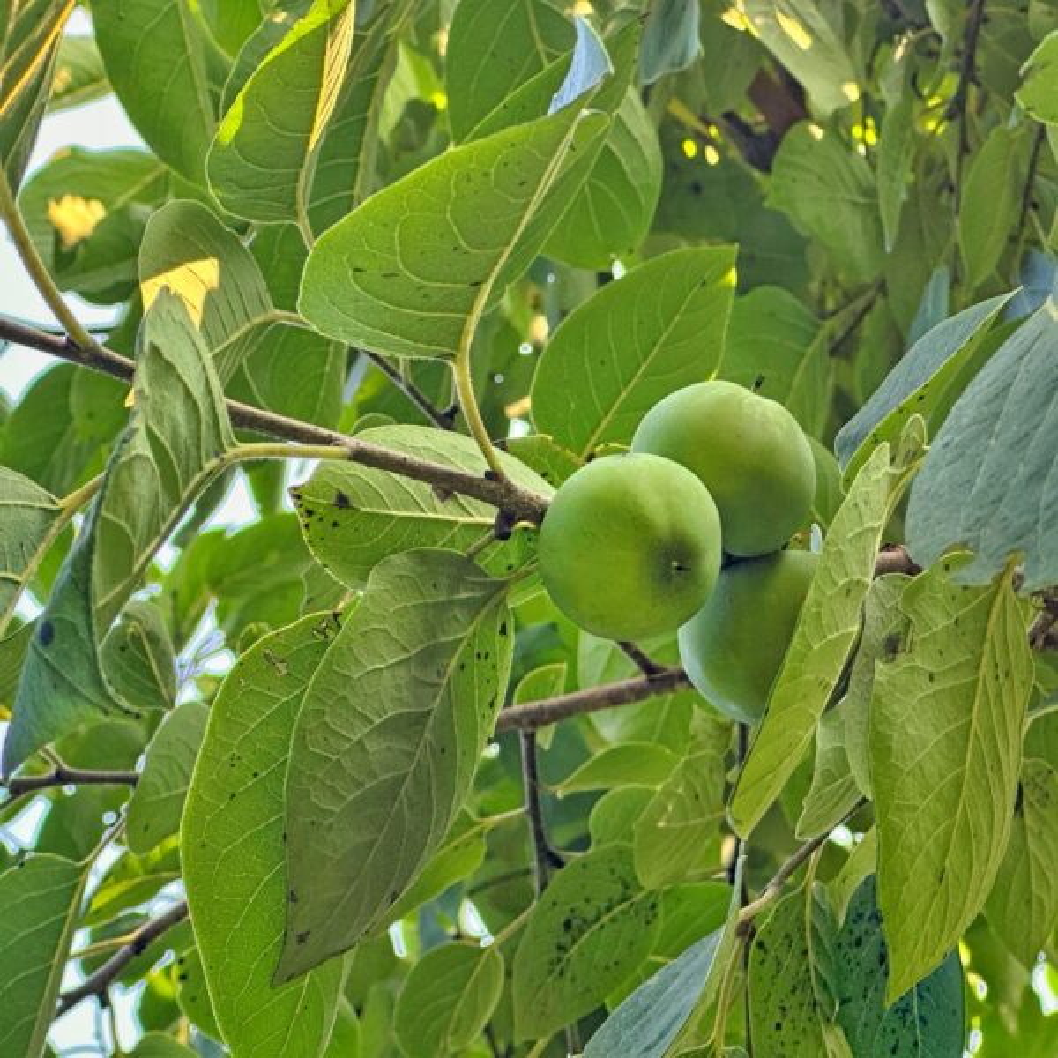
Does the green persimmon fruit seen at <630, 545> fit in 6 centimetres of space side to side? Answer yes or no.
yes
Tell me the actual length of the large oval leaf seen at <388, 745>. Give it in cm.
10.8 centimetres
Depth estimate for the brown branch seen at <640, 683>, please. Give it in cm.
73.5 centimetres
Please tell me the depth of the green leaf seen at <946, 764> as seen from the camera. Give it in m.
0.518 metres
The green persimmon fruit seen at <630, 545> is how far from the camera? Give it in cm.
53.9 centimetres
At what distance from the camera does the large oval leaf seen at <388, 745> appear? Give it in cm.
56.2 centimetres
